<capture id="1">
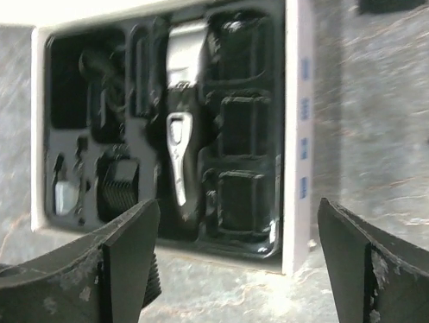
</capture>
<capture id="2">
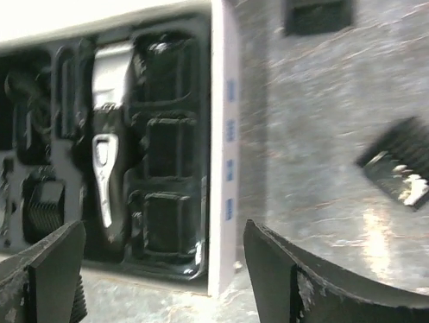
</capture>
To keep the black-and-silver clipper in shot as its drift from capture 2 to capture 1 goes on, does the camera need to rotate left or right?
Right.
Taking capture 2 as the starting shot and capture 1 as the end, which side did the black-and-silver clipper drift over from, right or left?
Left.
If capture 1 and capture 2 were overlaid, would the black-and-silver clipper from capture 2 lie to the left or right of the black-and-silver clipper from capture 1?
Left.
